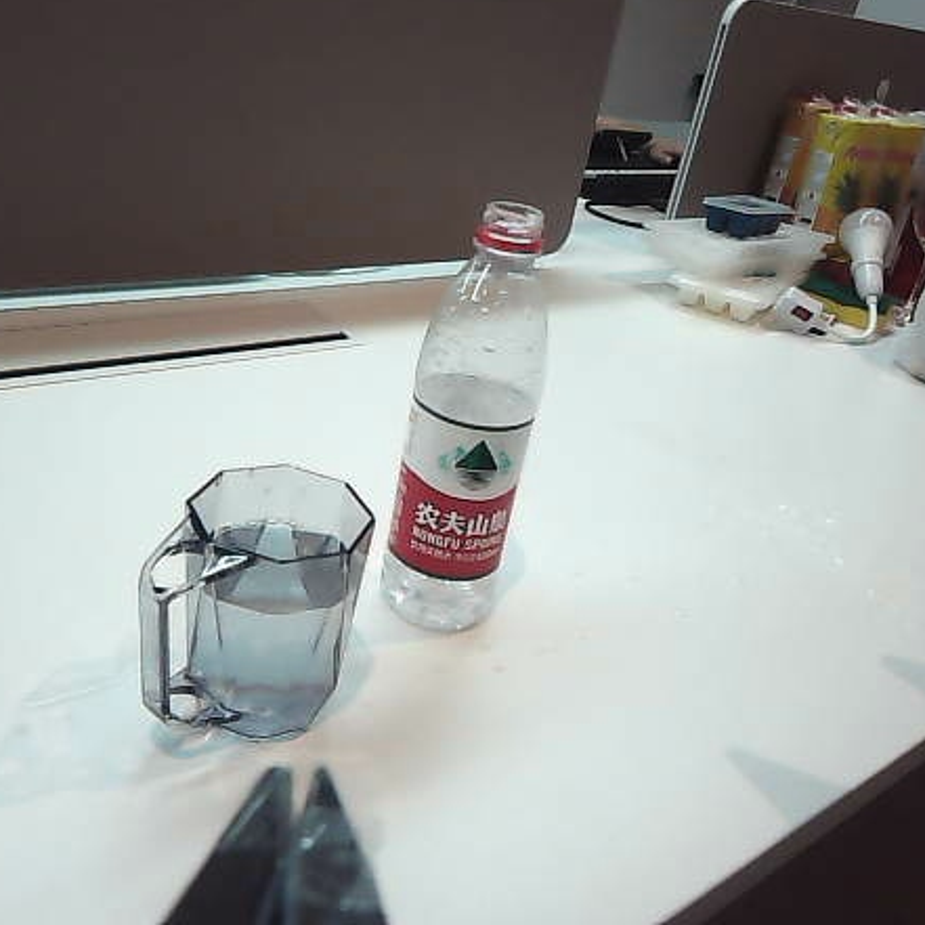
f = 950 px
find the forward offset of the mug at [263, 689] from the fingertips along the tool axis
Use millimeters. Approx. 248 mm.
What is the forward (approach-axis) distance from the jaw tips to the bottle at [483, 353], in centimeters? 35.2 cm forward.
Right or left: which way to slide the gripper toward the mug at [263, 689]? Easy: left.
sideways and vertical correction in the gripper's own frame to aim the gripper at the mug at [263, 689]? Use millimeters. The alignment correction needed for the mug at [263, 689] in the tool frame is 50 mm to the left and 229 mm down.
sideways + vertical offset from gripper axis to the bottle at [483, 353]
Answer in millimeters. The gripper should go 50 mm to the right and 112 mm down.
